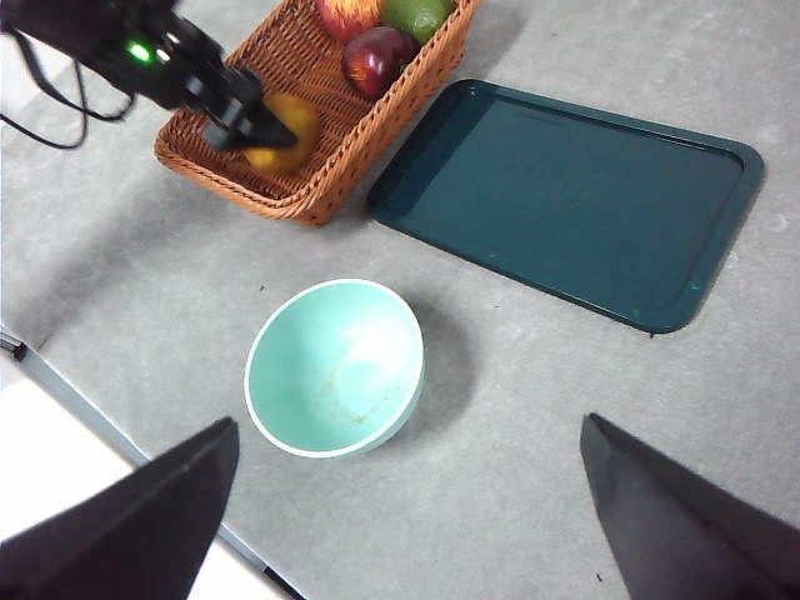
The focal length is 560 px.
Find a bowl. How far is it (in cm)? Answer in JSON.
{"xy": [336, 364], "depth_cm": 41.2}
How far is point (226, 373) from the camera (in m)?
0.442
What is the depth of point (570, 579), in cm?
31.4
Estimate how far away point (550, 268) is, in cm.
40.4
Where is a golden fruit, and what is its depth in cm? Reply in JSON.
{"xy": [296, 115], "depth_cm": 49.1}
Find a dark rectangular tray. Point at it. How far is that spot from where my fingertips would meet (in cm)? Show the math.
Where the fingertips would meet: at (414, 433), depth ≈ 12.3 cm
Dark rectangular tray: at (570, 199), depth ≈ 42.7 cm
Ahead = object depth - fingertip depth = 42.7 - 12.3 = 30.4 cm
Right of the fingertips ≈ 12.1 cm
Down from the fingertips ≈ -10.5 cm
Straight-line distance = √(ahead² + right² + down²) = √(30.4² + 12.1² + (-10.5)²) = 34.4 cm
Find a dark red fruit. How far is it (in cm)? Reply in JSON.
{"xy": [379, 56], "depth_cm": 47.2}
